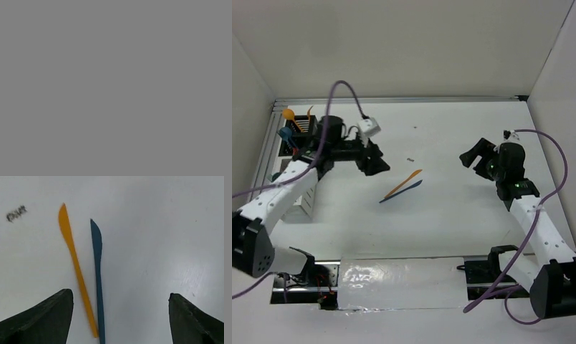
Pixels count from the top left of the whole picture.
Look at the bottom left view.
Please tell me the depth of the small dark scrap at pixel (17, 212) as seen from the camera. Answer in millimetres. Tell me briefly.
The depth is 329 mm.

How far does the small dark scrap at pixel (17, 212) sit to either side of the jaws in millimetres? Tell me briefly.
It's 146 mm left.

